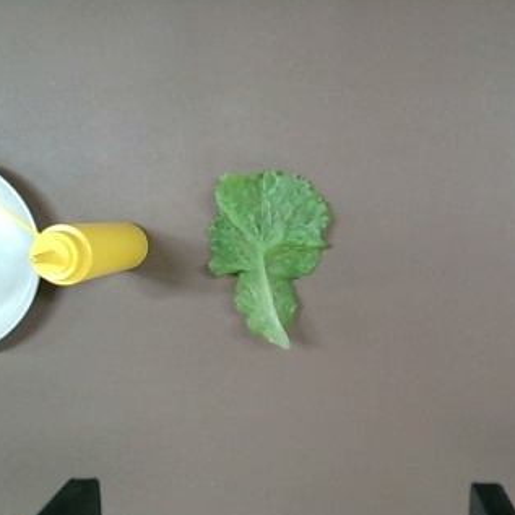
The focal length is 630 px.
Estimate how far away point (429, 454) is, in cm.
62.6
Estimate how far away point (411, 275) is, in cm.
61.4
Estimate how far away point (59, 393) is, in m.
0.64
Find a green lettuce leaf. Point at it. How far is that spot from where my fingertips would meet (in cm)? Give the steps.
Where the fingertips would meet: at (291, 498), depth ≈ 16.4 cm
Green lettuce leaf: at (272, 221), depth ≈ 60.1 cm
Ahead = object depth - fingertip depth = 60.1 - 16.4 = 43.7 cm
Right of the fingertips ≈ -4.7 cm
Down from the fingertips ≈ -10.5 cm
Distance = √(ahead² + right² + down²) = √(43.7² + (-4.7)² + (-10.5)²) = 45.2 cm
